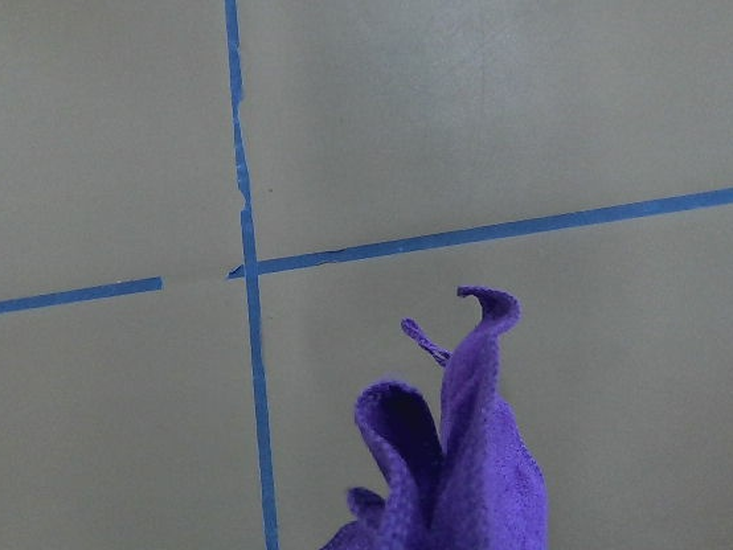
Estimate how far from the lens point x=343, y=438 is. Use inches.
roughly 16.8 inches
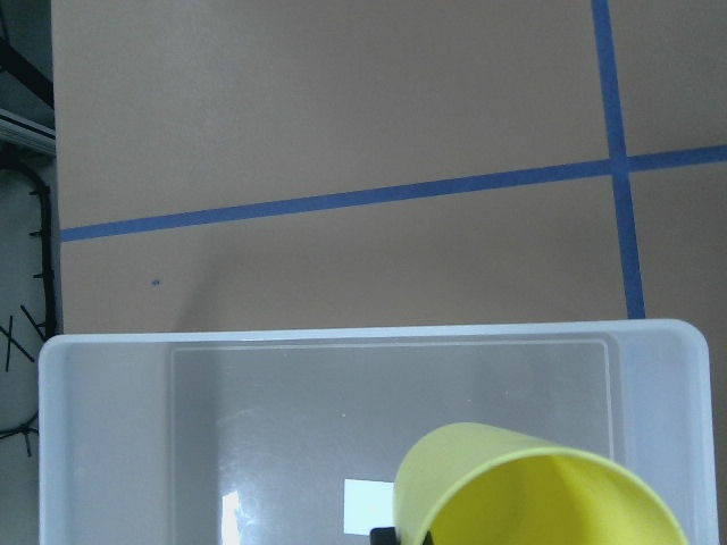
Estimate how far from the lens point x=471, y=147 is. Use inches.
roughly 13.6 inches
